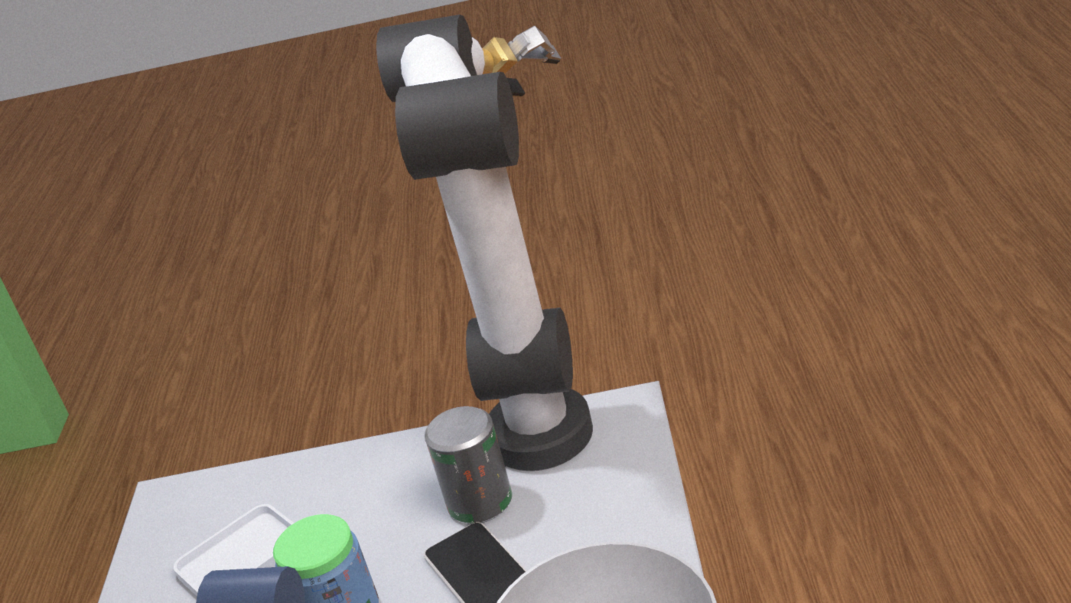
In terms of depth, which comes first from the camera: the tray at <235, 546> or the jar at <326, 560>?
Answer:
the jar
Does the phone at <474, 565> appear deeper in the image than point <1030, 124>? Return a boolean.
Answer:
false
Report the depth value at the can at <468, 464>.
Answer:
134 centimeters
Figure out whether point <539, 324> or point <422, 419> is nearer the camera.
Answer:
point <539, 324>
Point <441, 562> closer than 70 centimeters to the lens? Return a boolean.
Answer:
false
